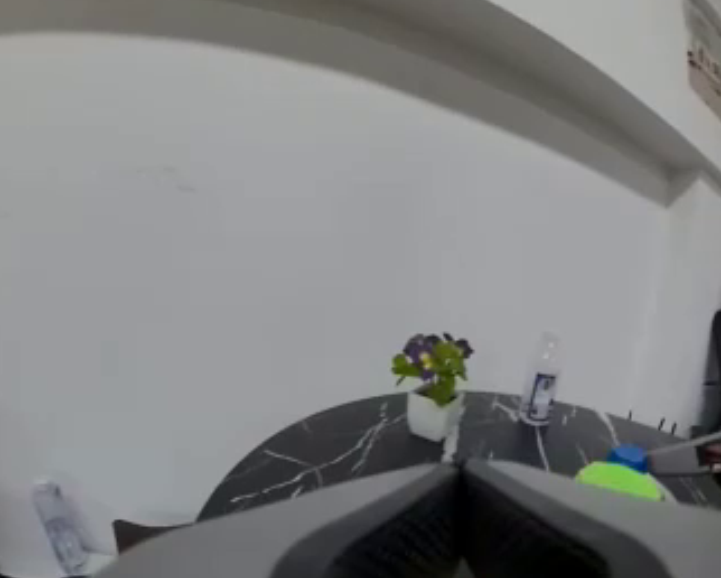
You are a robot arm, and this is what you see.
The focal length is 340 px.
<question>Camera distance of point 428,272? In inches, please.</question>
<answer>26.9 in</answer>
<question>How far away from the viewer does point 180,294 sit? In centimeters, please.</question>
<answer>59.2 cm</answer>
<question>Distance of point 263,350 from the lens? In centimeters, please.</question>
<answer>63.3 cm</answer>
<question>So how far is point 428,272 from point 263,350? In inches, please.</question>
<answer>14.1 in</answer>
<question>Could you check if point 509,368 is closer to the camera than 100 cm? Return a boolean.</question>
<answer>true</answer>
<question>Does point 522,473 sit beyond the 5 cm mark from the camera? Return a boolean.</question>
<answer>true</answer>
